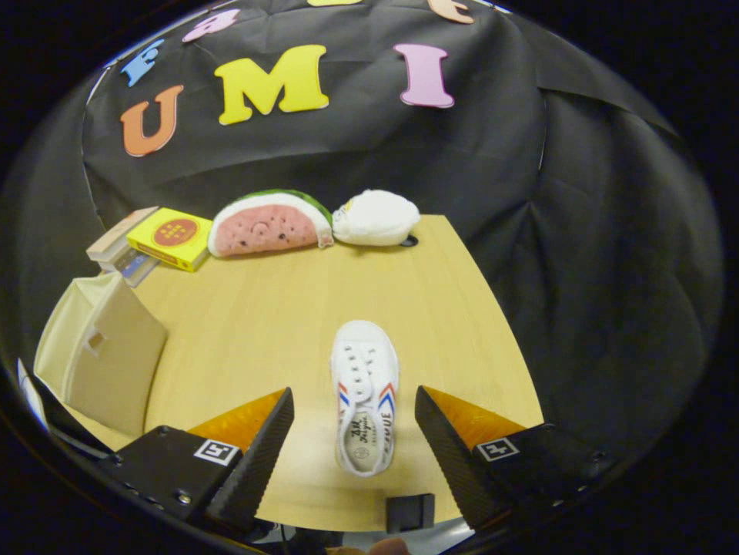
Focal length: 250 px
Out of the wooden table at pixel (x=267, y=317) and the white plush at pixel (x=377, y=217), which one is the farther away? white plush
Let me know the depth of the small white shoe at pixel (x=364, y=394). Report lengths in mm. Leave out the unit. 234
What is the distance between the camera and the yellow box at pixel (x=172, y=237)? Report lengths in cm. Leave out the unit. 49.4
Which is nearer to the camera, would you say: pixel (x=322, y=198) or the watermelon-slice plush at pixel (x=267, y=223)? watermelon-slice plush at pixel (x=267, y=223)
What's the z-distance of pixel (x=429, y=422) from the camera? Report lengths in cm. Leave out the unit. 11.2
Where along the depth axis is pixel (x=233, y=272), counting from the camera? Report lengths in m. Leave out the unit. 0.495
